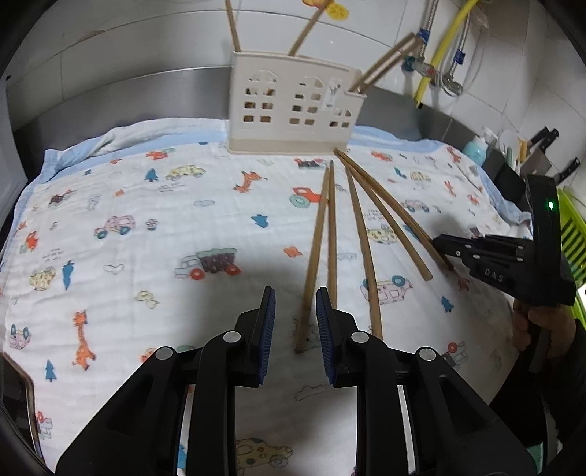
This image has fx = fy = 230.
<question>closer one? the cream plastic utensil holder at (293, 106) / the white cartoon-print cloth at (147, 238)</question>
<answer>white cartoon-print cloth</answer>
<question>closer one? the point at (169, 357) / the point at (270, 268)</question>
<answer>point at (169, 357)</answer>
<question>closer one? the point at (247, 247) / the point at (332, 204)</question>
<answer>point at (247, 247)</answer>
<question>closer one? the point at (254, 69) / the point at (348, 311)</question>
<answer>point at (348, 311)</answer>
<question>Estimate the camera's range to the point at (228, 247). Measure in centimetres. Just the number.</question>
<answer>18.8</answer>
